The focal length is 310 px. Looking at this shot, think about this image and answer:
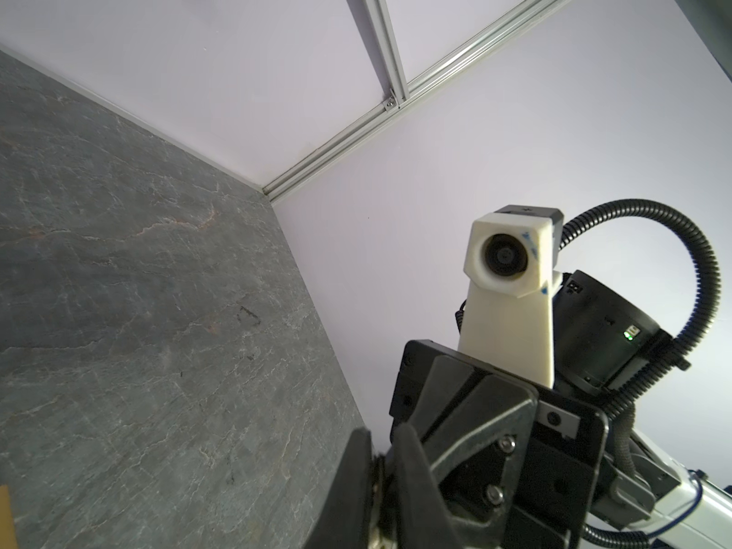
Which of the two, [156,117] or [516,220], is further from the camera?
[156,117]

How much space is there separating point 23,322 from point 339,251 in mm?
555

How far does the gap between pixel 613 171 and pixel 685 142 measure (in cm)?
13.2

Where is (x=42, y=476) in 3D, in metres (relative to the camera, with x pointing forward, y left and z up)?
(0.210, 0.210, -0.123)

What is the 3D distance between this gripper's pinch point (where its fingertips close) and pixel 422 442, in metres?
0.025

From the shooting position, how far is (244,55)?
0.481m

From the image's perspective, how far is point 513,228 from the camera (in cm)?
13.3

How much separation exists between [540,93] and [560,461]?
74.4 cm

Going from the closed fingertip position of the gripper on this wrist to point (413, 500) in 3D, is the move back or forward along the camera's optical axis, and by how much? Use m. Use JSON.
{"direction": "back", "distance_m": 0.029}

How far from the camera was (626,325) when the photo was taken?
0.583ft

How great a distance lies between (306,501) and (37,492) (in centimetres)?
27.4

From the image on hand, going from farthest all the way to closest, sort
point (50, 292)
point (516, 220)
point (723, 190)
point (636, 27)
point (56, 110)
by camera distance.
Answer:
point (636, 27) → point (723, 190) → point (56, 110) → point (50, 292) → point (516, 220)

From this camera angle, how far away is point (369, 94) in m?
0.683

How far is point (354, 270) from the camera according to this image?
2.429ft

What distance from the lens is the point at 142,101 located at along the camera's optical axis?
1.508 feet

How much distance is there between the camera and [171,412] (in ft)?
0.992

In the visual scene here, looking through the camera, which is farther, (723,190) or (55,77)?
(723,190)

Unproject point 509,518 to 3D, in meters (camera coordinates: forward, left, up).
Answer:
(0.130, -0.061, -0.097)

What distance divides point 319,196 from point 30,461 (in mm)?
647

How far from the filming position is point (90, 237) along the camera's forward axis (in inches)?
12.40

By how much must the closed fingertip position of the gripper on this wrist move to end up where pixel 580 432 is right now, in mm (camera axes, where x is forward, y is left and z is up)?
(37, -91, -15)

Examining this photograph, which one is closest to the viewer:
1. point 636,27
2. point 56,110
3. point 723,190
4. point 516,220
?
point 516,220

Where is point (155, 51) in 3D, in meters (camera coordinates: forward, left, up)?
(0.421, 0.281, 0.279)

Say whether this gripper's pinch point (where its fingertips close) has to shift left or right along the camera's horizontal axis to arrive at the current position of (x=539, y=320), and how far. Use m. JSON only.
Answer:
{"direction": "right", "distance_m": 0.077}

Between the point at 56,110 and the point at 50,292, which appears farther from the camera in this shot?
the point at 56,110

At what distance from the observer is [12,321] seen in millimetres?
233

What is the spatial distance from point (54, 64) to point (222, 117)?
21.7 centimetres
